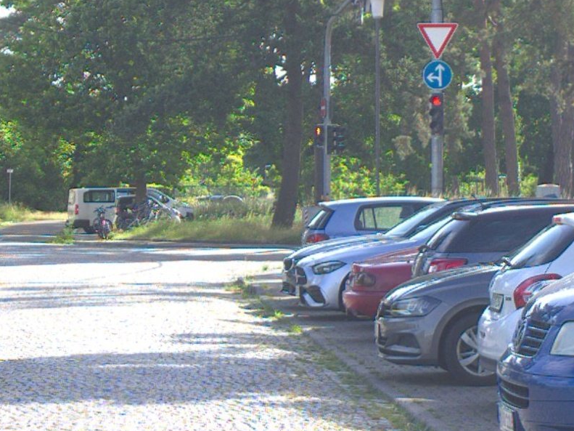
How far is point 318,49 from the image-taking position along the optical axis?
76366 mm

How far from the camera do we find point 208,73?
3084 inches

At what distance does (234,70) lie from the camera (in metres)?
77.6

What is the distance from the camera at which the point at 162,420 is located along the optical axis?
16456mm

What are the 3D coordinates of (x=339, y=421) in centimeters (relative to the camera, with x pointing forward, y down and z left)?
(1701, 140, -36)

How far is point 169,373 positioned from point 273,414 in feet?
11.0

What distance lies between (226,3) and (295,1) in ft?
9.09

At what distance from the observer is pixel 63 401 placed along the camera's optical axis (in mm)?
17786

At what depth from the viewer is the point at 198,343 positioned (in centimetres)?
2515

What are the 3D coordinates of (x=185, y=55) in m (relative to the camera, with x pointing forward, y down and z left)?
(78.70, -5.02, 3.22)

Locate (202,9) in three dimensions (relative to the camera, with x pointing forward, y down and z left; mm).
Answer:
(77495, -6384, 2611)

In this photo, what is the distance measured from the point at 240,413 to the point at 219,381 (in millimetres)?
2750

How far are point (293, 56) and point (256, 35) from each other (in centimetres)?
174

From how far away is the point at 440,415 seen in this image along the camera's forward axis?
59.0ft

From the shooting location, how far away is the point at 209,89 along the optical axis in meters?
77.1

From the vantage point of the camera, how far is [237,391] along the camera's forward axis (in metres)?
19.3
